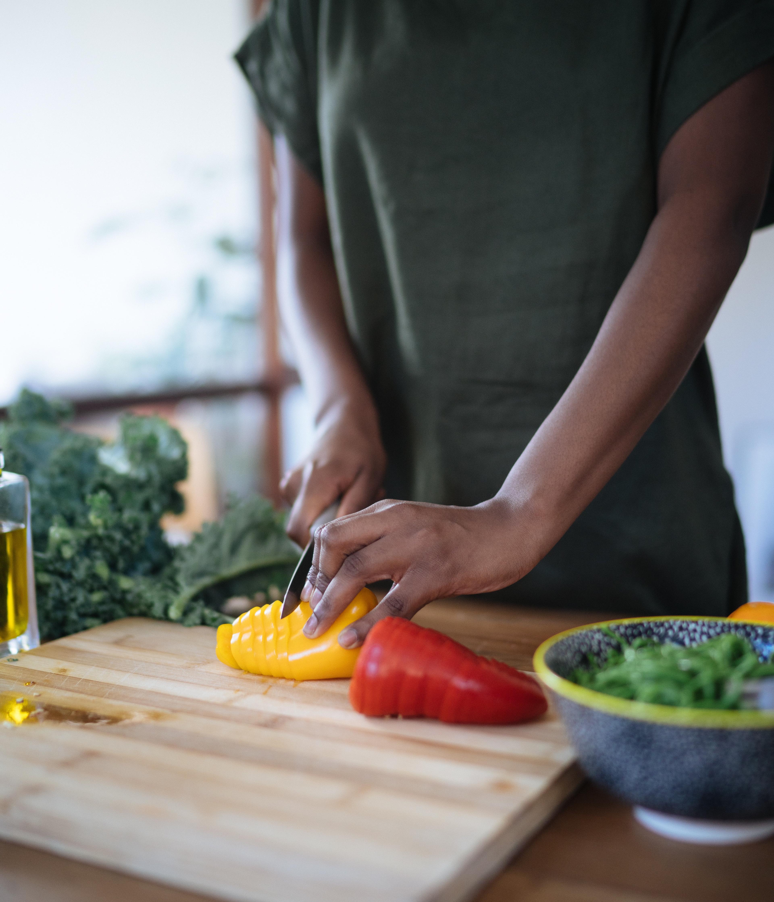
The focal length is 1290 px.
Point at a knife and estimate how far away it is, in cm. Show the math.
Location: (305, 564)
Edge pixels: (281, 619), (338, 498)
Size in pixels = √((338 − 281)² + (619 − 498)²) = 134 px
True size ≈ 8.5 cm
Depth = focal length × true size / size in pixels = 1290 × 8.5 / 134 = 81.8 cm
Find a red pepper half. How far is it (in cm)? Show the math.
Location: (437, 678)
Edge pixels: (358, 662), (547, 705)
Size in pixels = √((547 − 358)² + (705 − 662)²) = 194 px
True size ≈ 10.8 cm
Depth = focal length × true size / size in pixels = 1290 × 10.8 / 194 = 71.8 cm
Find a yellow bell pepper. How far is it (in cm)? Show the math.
Location: (289, 641)
Edge pixels: (215, 649), (374, 607)
Size in pixels = √((374 − 215)² + (649 − 607)²) = 164 px
True size ≈ 10.0 cm
Depth = focal length × true size / size in pixels = 1290 × 10.0 / 164 = 78.7 cm
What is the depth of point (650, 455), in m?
0.97
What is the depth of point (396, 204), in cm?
100.4
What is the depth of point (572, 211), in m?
0.94
